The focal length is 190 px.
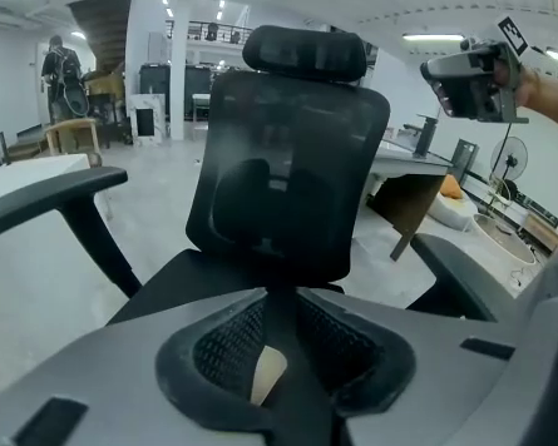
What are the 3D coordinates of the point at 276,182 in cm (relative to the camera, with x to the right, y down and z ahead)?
(-0.7, -10.8, 49.6)

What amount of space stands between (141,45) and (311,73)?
437.1 cm

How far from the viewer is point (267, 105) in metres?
0.472

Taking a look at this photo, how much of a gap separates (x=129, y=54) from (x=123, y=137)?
1506mm

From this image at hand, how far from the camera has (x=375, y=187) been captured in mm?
963

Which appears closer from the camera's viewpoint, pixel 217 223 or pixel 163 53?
pixel 217 223

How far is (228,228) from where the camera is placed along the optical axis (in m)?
0.527

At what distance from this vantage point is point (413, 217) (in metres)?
1.061

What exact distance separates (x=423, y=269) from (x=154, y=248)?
1789mm

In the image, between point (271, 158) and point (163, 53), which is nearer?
point (271, 158)

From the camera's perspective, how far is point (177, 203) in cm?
149.1

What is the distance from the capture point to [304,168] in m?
0.485

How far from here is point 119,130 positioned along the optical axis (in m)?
2.547

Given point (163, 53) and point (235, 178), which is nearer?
point (235, 178)

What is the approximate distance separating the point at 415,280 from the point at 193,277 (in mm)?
1289

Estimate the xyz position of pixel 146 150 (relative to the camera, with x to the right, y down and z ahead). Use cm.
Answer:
(-202.1, -103.3, 238.5)

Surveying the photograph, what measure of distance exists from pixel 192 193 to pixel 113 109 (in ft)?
8.915

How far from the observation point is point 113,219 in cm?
117.5

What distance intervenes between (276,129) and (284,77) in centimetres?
17.6

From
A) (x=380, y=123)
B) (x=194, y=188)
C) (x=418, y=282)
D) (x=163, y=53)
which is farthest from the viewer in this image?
(x=163, y=53)

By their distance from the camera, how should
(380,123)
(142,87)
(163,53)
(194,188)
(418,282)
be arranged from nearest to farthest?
(380,123) < (418,282) < (194,188) < (142,87) < (163,53)

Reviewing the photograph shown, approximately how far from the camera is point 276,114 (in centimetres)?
47.2

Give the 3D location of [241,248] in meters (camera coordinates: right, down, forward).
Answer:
(-0.107, 0.074, 0.538)
